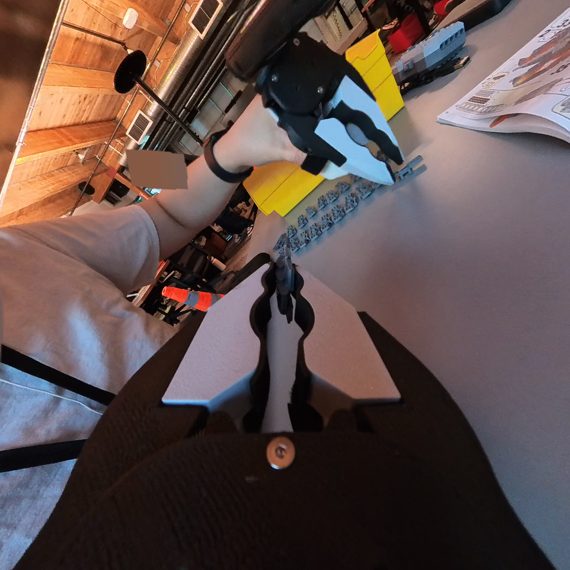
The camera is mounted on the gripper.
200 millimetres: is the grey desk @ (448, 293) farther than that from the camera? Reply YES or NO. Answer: NO.
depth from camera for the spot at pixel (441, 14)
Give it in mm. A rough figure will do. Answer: Approximately 2437 millimetres.
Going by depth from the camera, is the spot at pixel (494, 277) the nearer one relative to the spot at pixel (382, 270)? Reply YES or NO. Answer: YES.
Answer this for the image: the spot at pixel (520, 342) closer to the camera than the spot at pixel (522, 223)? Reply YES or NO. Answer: YES.
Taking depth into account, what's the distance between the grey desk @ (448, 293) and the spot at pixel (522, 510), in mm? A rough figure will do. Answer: Approximately 101 millimetres.
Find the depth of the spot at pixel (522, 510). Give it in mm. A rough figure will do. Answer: Approximately 86 millimetres.
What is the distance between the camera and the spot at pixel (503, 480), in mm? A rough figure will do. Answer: Approximately 93 millimetres.
